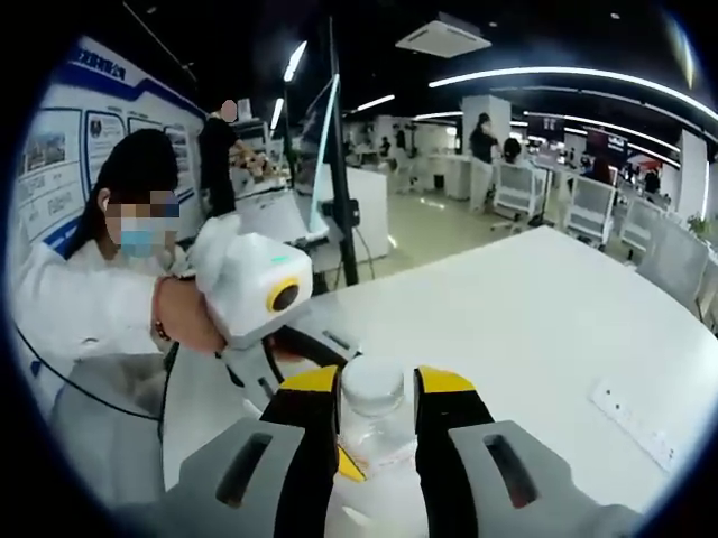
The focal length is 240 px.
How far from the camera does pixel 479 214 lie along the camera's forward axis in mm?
3270

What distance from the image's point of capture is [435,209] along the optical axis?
139.45 inches

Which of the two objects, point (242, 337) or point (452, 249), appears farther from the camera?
point (452, 249)

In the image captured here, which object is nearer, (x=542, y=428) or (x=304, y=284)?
(x=304, y=284)

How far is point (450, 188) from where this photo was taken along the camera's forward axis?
12.981ft

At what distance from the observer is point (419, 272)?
0.52 meters

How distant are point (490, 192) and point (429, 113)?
267.1 centimetres

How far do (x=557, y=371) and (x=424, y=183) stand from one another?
4664mm

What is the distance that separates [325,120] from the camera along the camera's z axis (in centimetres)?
28.2

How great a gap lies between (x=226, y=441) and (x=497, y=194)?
9.540 feet

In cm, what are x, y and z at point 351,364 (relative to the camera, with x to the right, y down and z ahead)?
(-1.0, 5.3, 11.4)

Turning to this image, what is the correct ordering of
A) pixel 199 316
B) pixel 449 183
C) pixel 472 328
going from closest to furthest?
1. pixel 199 316
2. pixel 472 328
3. pixel 449 183

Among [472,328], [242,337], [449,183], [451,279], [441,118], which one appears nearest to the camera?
[242,337]

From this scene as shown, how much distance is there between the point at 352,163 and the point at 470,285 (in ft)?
16.39

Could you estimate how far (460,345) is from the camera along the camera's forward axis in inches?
12.91

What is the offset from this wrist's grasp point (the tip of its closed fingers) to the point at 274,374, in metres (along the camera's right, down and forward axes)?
(-0.080, 0.025, 0.017)

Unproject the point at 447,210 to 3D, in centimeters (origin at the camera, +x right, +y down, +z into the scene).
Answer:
(117.3, -80.9, 350.9)

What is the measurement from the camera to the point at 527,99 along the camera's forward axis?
3.31 m

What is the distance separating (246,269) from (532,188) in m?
2.73

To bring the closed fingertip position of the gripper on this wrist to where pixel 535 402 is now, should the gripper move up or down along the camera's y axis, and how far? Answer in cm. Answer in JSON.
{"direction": "down", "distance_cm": 12.9}

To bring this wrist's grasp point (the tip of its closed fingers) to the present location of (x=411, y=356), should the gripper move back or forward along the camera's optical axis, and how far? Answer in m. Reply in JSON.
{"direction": "forward", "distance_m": 0.193}

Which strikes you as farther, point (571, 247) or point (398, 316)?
point (571, 247)

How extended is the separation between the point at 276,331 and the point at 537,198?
117.91 inches

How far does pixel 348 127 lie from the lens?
15.517ft

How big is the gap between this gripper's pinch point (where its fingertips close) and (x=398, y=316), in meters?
0.28

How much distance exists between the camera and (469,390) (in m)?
0.08

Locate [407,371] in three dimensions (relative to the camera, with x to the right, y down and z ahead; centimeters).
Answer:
(4.9, 15.0, 29.7)
